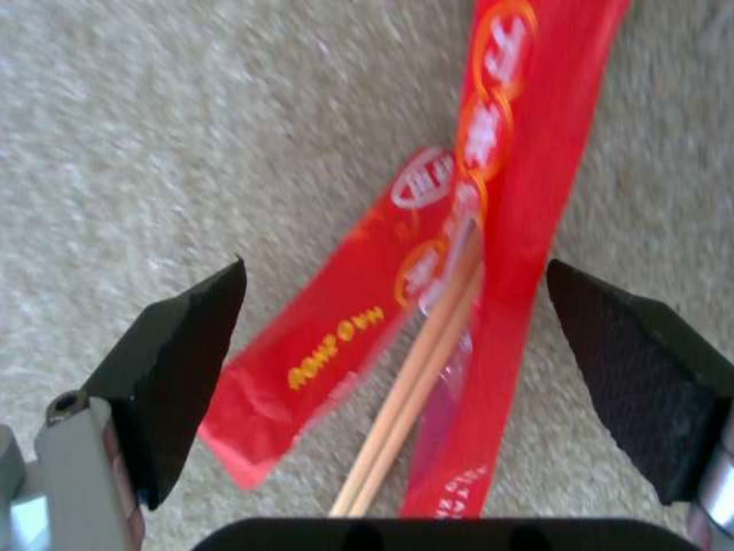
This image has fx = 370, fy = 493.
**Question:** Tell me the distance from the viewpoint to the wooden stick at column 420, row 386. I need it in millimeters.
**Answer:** 143 mm, roughly.

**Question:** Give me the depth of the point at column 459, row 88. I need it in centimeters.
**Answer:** I'd say 12.4 cm.

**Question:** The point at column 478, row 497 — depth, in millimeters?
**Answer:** The depth is 137 mm.

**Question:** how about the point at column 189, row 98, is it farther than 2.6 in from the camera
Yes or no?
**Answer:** yes

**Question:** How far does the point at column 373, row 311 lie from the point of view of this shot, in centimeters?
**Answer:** I'd estimate 13.3 cm.

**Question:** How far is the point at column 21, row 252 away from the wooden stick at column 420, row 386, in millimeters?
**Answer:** Around 207 mm, point to point.

